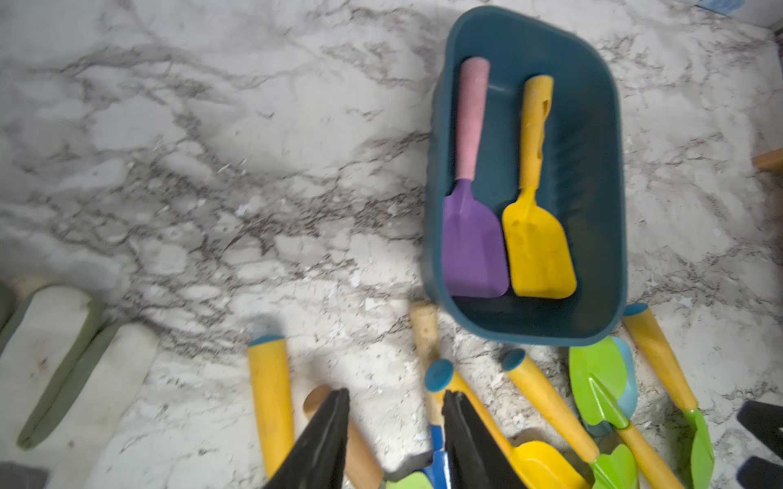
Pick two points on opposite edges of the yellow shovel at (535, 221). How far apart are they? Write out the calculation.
Actual size ≈ 17.6 cm
Edges: (522, 106), (544, 297)
Apparent size = √((544 - 522)² + (297 - 106)²) = 192 px
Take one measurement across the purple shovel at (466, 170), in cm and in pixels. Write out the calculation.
Actual size ≈ 18.1 cm
Edges: (458, 86), (478, 297)
Apparent size = √((478 - 458)² + (297 - 86)²) = 212 px
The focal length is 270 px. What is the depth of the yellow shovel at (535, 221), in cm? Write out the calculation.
Distance from the camera = focal length · actual size / apparent size = 270 · 17.6 / 192 = 24.8 cm
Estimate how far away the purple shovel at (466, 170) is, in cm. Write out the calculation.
Distance from the camera = focal length · actual size / apparent size = 270 · 18.1 / 212 = 23.1 cm
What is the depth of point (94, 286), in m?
0.189
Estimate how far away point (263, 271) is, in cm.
21.5
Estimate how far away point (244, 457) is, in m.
0.198
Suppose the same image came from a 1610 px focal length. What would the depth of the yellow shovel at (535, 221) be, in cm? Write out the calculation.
Distance from the camera = focal length · actual size / apparent size = 1610 · 17.6 / 192 = 147.6 cm
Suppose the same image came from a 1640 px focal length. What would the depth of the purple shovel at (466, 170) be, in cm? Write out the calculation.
Distance from the camera = focal length · actual size / apparent size = 1640 · 18.1 / 212 = 140.0 cm
